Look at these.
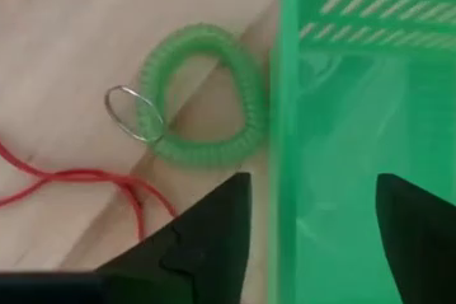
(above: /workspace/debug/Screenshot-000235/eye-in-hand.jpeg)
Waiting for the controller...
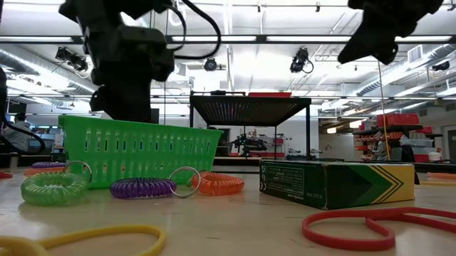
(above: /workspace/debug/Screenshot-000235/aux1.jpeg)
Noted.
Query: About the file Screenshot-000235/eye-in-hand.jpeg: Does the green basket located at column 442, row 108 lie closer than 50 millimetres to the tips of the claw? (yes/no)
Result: no
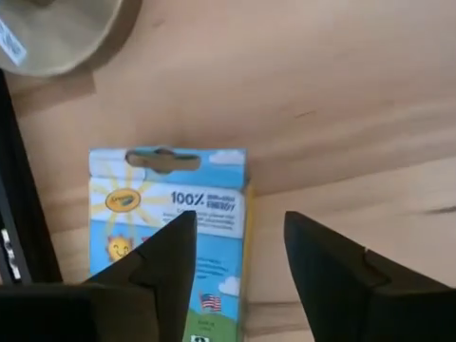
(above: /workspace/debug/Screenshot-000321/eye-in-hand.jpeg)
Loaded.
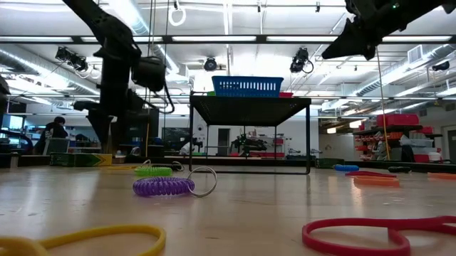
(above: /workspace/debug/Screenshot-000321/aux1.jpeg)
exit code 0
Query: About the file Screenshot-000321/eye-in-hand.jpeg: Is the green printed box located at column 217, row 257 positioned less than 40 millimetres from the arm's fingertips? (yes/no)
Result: yes
